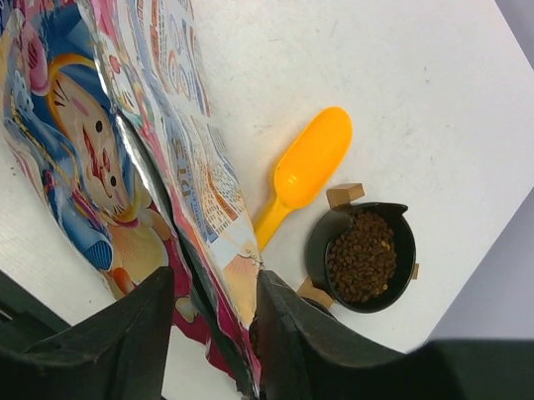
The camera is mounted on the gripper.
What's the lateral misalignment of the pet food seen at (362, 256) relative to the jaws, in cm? 16.7 cm to the right, roughly.
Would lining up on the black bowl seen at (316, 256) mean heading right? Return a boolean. true
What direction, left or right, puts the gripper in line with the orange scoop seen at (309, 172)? Right for the orange scoop seen at (309, 172).
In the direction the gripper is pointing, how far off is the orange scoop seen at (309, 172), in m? Approx. 0.235 m.
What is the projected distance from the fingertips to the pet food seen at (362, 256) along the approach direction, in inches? Close to 7.3 in.
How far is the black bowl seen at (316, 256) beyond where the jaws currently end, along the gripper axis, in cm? Still 17.5 cm.
